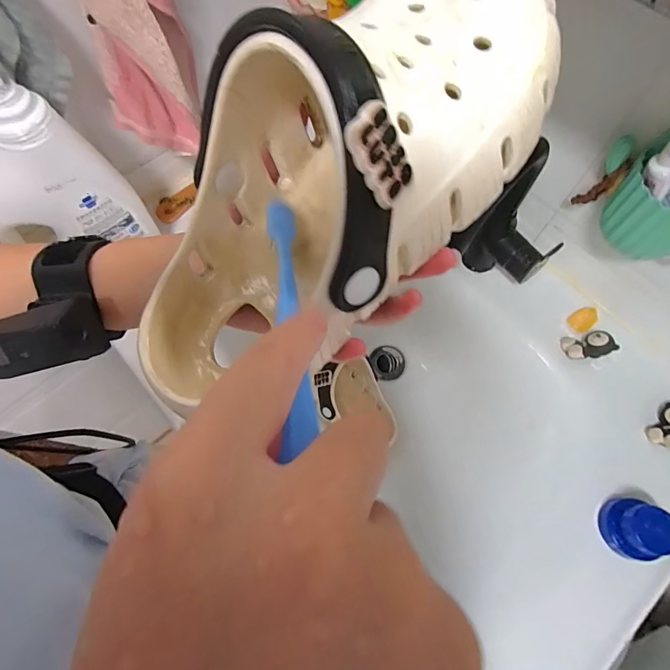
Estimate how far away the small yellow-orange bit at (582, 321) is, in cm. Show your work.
Opposite edges: (565, 320), (598, 320)
Real span: about 4.4 cm
Apparent span = 598 - 565 = 33 px
Focal length: about 400 px
Distance = focal length * real span / apparent span = 400 * 4.4 / 33 = 53.3 cm
